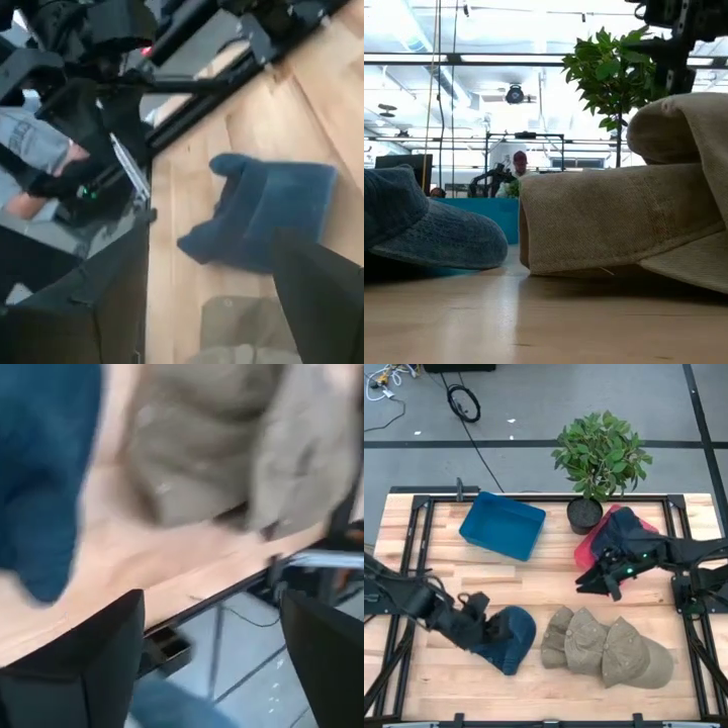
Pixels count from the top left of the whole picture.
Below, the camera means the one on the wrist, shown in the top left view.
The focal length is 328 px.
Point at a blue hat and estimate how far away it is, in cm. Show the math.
Position in the image: (266, 211)
Opposite edges: (246, 270), (265, 161)
Apparent size = sqrt((265 - 246)^2 + (270 - 161)^2) = 111 px
Actual size: about 13.2 cm
Depth = focal length * actual size / apparent size = 328 * 13.2 / 111 = 39.0 cm
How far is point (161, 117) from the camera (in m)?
0.777
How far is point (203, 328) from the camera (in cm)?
32.4
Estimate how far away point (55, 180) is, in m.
0.775
